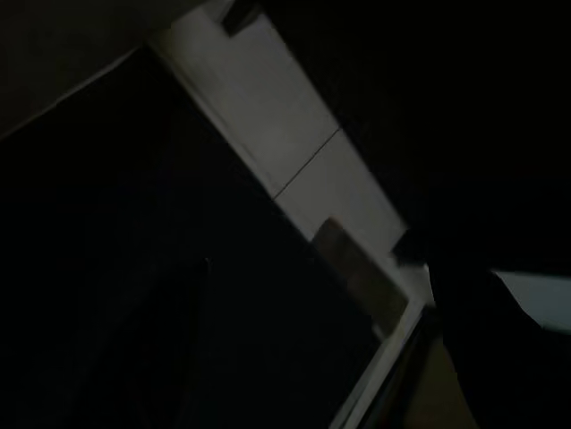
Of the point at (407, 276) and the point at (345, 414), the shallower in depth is the point at (345, 414).
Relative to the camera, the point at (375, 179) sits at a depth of 95.8 centimeters.
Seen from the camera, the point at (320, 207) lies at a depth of 88.2 centimeters.
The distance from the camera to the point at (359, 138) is 88.1 centimeters.
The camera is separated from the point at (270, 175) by 81.1 centimeters.
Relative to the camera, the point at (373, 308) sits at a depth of 95.8 centimeters.
